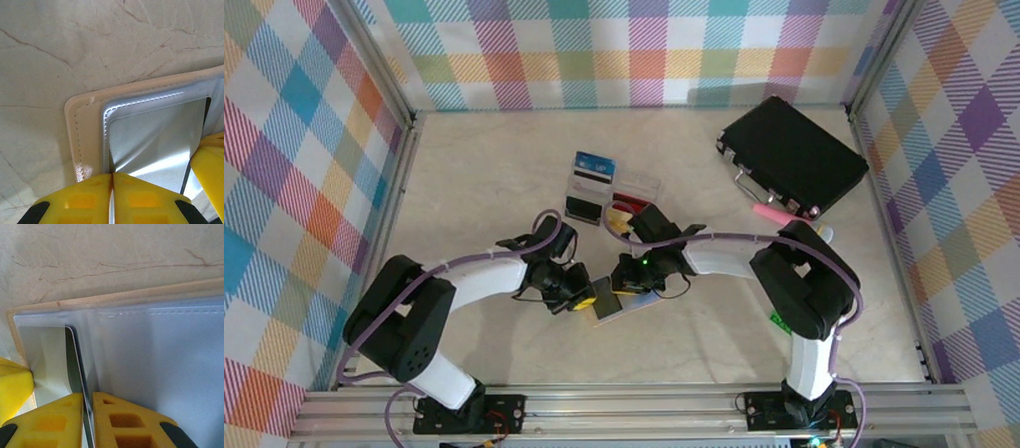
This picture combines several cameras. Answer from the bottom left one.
Are the gripper and the thin credit card located at 75,358 aligned to within 30 millimeters? yes
